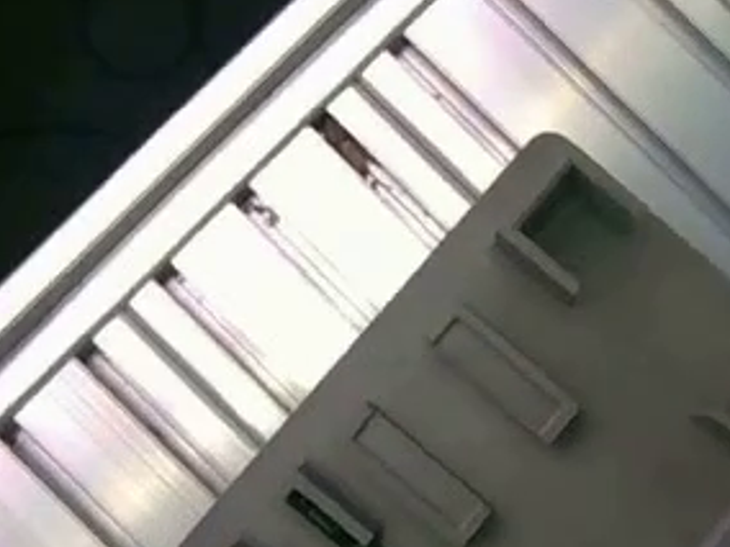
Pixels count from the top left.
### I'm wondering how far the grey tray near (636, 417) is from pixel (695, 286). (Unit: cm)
About 5.2 centimetres

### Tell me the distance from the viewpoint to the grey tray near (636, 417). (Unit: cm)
About 35.0 centimetres

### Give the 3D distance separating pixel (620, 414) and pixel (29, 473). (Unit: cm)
About 21.3 centimetres

